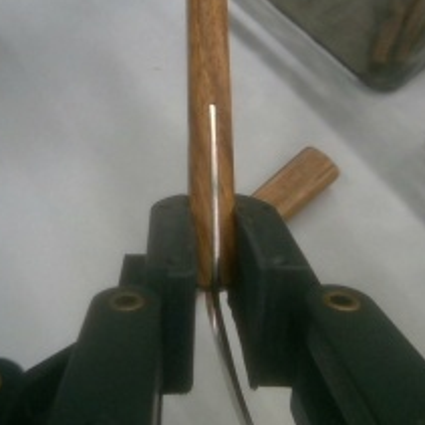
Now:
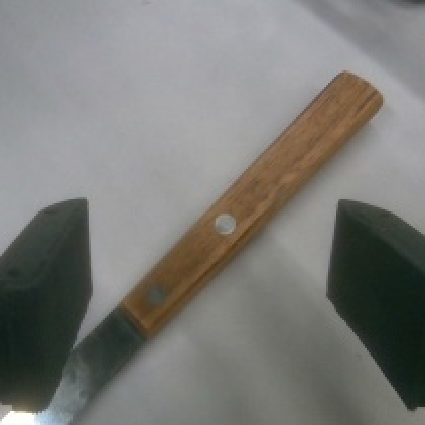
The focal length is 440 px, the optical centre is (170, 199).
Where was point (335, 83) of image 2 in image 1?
[301, 155]
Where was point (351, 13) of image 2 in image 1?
[325, 94]
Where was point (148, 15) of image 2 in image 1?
[157, 79]
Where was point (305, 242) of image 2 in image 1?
hidden
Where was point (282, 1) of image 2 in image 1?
[270, 78]
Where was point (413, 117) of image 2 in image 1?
[366, 187]
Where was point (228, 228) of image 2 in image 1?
hidden
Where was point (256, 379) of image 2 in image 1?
[215, 391]
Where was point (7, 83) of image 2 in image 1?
[35, 126]
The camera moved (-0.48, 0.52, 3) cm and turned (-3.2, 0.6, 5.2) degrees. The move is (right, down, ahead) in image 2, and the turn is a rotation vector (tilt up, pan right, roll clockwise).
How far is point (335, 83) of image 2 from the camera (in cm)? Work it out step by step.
In image 1: (301, 155)
Lens distortion: small
With the camera's turn undone = (301, 155) rotated by (3.2, -0.6, -5.2) degrees = (291, 119)
Disparity in x = 291 − 335 = -44 px
Pixels from centre = 291 − 170 = 121 px
Depth = (focal length × move right − pixels from centre × move ahead) / disparity = (440 × (-0.48) − 121 × 3) / (-44) = (-211.2 − 363) / (-44) = -574.2 / (-44) = 13.1 cm
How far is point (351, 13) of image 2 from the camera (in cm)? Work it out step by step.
In image 1: (325, 94)
Lens distortion: small
With the camera's turn undone = (325, 94) rotated by (3.2, -0.6, -5.2) degrees = (311, 54)
Disparity in y = 54 − 13 = 41 px
Pixels from centre = 54 − 199 = -145 px
Depth = (focal length × move down − pixels from centre × move ahead) / disparity = (440 × 0.52 − (-145) × 3) / 41 = (228.8 − (-435)) / 41 = 663.8 / 41 = 16.2 cm
